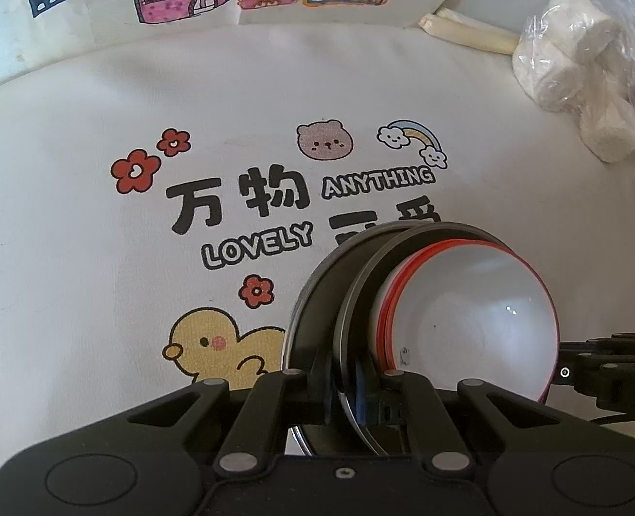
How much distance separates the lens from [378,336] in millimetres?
135

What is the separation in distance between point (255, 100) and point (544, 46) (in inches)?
11.51

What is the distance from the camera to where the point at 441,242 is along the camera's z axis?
150 mm

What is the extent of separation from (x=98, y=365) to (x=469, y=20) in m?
0.446

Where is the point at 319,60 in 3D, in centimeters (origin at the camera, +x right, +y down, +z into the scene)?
(-0.1, -16.1, 26.2)

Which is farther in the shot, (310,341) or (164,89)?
(164,89)

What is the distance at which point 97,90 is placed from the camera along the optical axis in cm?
20.7

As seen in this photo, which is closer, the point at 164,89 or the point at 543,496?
the point at 543,496

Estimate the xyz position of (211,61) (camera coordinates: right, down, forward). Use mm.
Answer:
(-82, -148, 237)

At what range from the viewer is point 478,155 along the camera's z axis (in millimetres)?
276

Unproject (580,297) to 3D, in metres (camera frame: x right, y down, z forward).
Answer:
(0.237, 0.035, 0.263)

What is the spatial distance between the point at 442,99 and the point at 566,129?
0.633ft

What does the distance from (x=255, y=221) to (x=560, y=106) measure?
1.213ft

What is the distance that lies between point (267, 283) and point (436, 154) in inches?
6.49

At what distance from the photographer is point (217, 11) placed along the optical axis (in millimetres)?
237

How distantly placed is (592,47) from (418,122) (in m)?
0.218

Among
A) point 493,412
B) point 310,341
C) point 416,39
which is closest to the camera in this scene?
point 493,412

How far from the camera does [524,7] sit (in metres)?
0.292

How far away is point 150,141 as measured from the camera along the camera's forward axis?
8.21 inches

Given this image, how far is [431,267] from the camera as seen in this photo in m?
0.149

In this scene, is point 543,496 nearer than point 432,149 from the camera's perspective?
Yes

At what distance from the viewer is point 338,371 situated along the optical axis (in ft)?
0.436

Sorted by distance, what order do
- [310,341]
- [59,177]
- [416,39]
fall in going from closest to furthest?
[310,341], [59,177], [416,39]
